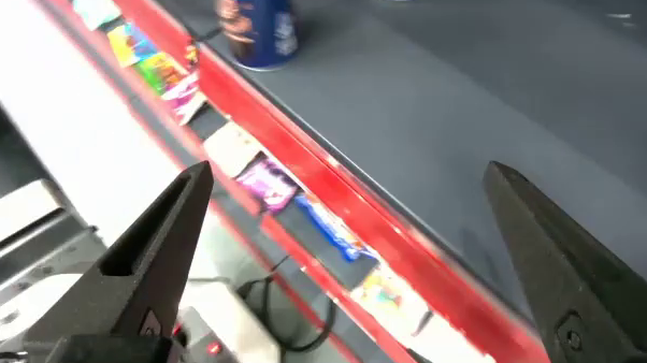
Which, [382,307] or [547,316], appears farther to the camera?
[382,307]

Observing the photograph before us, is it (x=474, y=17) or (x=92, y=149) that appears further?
(x=92, y=149)

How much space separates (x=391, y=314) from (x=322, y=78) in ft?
1.474

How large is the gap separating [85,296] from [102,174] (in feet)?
4.567

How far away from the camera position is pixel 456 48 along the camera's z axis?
332mm

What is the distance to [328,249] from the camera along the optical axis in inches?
25.89

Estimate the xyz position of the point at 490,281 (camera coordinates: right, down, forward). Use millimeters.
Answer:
(109, 66, 230)

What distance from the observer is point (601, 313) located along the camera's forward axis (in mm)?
70

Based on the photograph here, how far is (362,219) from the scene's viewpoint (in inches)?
10.37

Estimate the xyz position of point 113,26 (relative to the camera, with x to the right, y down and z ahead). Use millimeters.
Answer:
(-563, -416, 940)

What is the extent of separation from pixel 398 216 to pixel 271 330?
36.56 inches

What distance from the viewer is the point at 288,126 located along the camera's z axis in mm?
284

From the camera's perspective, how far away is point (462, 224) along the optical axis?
0.814 feet

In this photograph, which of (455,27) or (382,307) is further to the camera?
(382,307)

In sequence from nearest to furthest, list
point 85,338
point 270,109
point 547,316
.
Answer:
point 85,338 < point 547,316 < point 270,109

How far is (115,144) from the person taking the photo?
4.277ft

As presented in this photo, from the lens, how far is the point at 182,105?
0.800m

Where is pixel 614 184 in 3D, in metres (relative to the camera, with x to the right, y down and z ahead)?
(0.219, 0.002, 0.267)

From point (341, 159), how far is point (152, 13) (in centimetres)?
25.9

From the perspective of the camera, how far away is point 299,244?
67.0 centimetres

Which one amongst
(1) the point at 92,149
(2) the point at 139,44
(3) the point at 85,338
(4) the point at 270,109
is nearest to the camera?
(3) the point at 85,338

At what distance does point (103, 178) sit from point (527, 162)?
4.425ft
